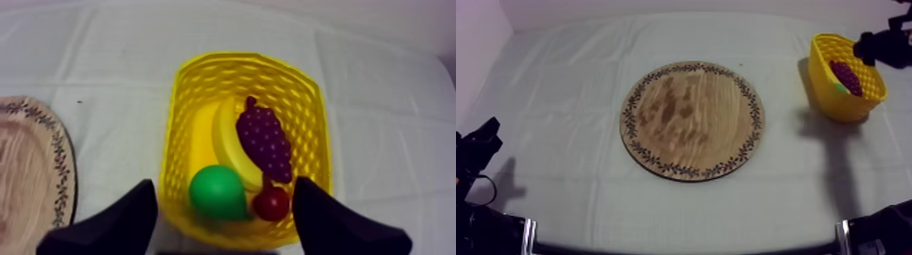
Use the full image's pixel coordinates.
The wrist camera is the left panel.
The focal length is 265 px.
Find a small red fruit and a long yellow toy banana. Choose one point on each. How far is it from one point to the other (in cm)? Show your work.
Small red fruit: at (271, 204), depth ~ 31.6 cm
Long yellow toy banana: at (228, 145), depth ~ 33.6 cm
Gap in the image plane ~ 9.0 cm
Depth gap = 33.6 - 31.6 = 2.0 cm
Distance = sqrt(gap in the image plane**2 + depth gap**2) = sqrt(9.0**2 + 2.0**2) = 9.2 cm
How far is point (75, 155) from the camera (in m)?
0.326
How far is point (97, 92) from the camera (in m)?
0.370
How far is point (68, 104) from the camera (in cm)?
35.3
